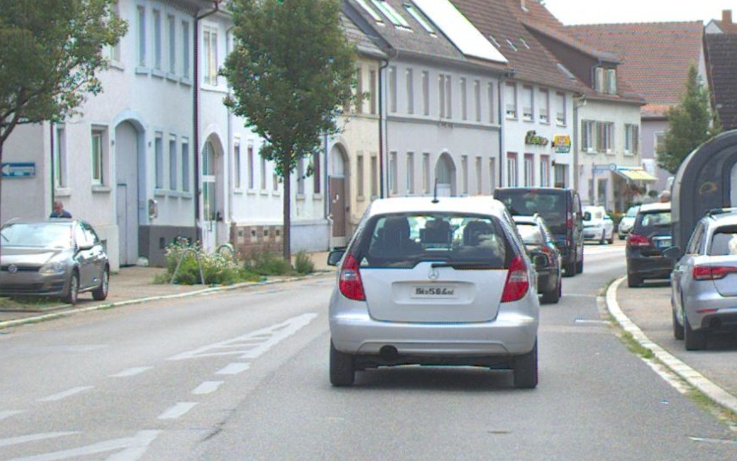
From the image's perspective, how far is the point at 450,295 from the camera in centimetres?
2367

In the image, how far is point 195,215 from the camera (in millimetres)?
72513

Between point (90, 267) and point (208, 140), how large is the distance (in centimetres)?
2490

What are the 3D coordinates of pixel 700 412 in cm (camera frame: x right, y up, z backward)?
(259, -141, -2284)

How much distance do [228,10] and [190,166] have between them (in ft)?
18.9

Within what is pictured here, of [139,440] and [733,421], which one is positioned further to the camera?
[733,421]

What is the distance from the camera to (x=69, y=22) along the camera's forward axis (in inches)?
1821

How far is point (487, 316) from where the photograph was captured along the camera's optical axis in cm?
2374

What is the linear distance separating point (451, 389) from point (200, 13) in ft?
159

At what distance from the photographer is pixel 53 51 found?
45.6 m

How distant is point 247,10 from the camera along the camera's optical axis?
7763cm

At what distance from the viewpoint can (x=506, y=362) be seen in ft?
78.0

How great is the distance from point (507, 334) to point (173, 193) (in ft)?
153

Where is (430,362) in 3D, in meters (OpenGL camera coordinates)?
(0.50, -1.07, -23.90)

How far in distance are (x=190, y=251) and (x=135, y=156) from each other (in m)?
3.97

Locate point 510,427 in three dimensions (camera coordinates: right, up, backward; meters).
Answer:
(1.00, -1.38, -20.66)

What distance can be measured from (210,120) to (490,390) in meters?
49.2

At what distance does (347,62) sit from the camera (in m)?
72.3

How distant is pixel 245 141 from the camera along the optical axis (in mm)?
79086
